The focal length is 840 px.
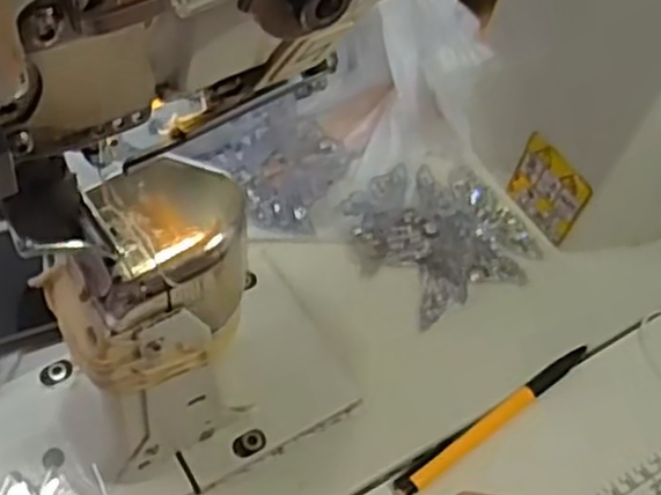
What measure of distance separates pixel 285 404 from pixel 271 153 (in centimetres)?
15.9

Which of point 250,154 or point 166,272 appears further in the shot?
point 250,154

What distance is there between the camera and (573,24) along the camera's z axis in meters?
0.42

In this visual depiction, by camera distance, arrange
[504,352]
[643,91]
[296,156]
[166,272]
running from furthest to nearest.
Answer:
1. [296,156]
2. [504,352]
3. [643,91]
4. [166,272]

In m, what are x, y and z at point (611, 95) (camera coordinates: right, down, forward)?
(0.138, -0.075, 0.430)

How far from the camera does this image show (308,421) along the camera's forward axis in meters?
0.45

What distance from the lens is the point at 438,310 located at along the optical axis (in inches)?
18.96

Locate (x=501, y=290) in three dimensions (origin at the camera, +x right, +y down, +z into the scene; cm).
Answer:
(9.9, 2.5, 50.0)

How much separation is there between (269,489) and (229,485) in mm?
20

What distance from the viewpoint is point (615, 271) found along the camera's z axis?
20.52 inches

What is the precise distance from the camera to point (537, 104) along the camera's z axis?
47.5cm

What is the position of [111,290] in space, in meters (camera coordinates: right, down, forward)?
(-0.076, 0.015, 0.286)

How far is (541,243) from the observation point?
0.52m

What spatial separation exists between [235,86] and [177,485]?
244mm

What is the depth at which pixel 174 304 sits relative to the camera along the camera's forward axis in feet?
0.98

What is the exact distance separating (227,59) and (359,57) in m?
0.34

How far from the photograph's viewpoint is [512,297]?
19.71 inches

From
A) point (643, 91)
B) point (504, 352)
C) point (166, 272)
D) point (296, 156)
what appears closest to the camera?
point (166, 272)

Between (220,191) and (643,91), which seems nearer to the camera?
(220,191)

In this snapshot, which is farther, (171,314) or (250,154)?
(250,154)

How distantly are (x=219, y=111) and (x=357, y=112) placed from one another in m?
0.32

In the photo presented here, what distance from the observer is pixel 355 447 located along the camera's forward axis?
44.3 cm
